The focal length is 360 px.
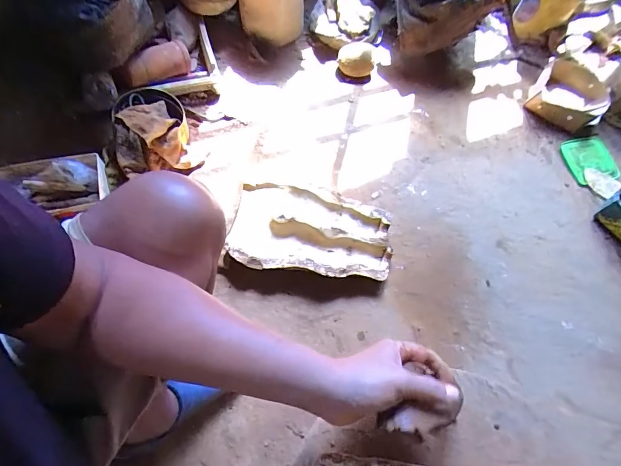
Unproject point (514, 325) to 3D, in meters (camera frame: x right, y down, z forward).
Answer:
(0.440, 0.200, 0.786)

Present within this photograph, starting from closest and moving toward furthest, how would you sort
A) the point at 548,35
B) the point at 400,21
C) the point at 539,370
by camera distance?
the point at 539,370 < the point at 400,21 < the point at 548,35

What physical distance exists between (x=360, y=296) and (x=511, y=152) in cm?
59.0

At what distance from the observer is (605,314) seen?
2.658ft

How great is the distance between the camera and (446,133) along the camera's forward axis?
3.317 feet

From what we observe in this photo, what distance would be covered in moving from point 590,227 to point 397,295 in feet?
1.76

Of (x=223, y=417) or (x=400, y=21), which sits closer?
(x=223, y=417)

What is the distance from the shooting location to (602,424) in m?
0.72

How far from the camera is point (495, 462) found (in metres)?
0.44

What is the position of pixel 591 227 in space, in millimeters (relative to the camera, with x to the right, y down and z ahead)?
(698, -13, 903)

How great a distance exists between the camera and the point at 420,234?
34.13 inches

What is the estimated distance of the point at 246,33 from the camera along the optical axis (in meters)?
1.05

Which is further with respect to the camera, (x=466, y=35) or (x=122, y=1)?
(x=466, y=35)

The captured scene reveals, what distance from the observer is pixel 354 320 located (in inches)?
30.69

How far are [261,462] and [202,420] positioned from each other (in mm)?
132

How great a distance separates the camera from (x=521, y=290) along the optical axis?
2.682 ft

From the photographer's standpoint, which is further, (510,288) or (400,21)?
(400,21)

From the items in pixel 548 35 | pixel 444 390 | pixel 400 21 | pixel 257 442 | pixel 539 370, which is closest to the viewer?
pixel 444 390

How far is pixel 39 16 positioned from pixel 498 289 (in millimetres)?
1112

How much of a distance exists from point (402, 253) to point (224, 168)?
1.579ft

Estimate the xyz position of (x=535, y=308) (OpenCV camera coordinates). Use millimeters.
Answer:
(496, 167, 802)

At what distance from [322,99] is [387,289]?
0.55 metres

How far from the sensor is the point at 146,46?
0.89 m
